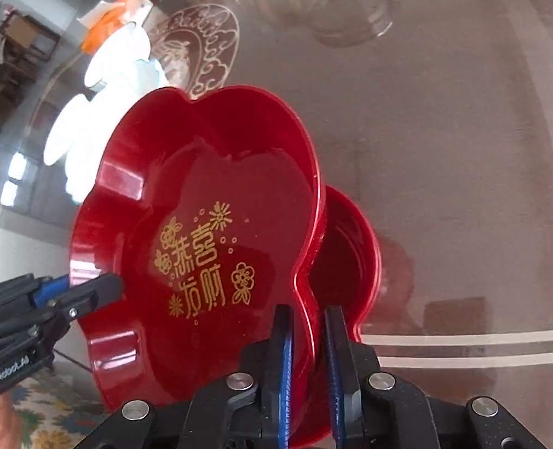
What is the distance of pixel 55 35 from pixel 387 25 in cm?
485.4

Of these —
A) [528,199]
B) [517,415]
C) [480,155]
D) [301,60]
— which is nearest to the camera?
[517,415]

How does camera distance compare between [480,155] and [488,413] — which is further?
[480,155]

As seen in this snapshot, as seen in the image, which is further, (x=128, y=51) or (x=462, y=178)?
(x=128, y=51)

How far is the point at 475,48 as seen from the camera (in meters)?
0.198

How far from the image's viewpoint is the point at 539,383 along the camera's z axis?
0.130 metres

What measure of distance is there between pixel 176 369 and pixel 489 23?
0.335 meters

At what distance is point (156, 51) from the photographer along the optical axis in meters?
0.430

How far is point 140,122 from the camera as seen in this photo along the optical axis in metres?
0.177

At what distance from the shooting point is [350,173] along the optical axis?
22.4 cm

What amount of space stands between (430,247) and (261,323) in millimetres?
108

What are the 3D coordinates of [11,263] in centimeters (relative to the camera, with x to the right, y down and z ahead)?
(-56.1, 7.9, 54.6)

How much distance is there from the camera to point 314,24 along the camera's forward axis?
0.285 meters

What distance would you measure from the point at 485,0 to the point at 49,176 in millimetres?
685

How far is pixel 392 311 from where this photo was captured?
18.6 centimetres

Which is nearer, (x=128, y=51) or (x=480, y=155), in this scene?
(x=480, y=155)

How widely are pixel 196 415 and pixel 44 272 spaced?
50.7 centimetres

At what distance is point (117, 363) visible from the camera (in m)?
0.175

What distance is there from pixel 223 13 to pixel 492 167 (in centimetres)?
36.9

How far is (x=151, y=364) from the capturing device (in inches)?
7.17

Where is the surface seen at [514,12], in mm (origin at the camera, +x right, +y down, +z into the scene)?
(192, -178, 186)

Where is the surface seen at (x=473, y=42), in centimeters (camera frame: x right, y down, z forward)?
(14.8, -14.1, 20.0)

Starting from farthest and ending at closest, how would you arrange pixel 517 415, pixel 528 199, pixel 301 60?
pixel 301 60
pixel 528 199
pixel 517 415
